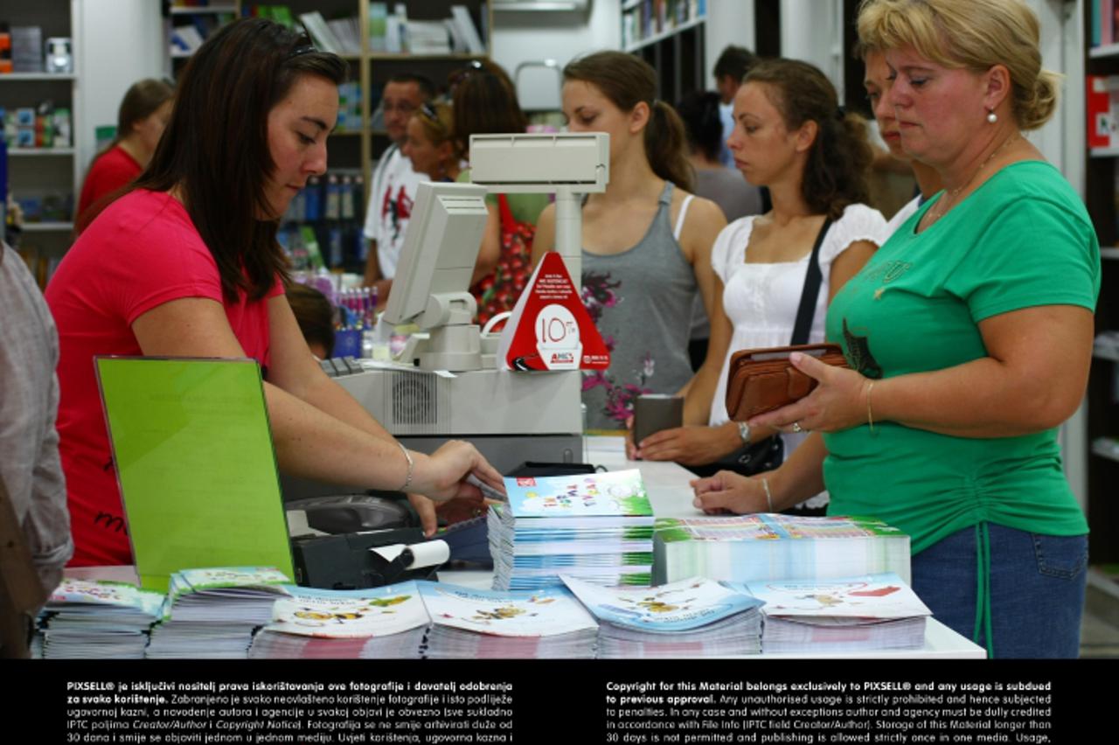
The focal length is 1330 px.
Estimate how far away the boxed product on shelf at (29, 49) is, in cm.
825.8
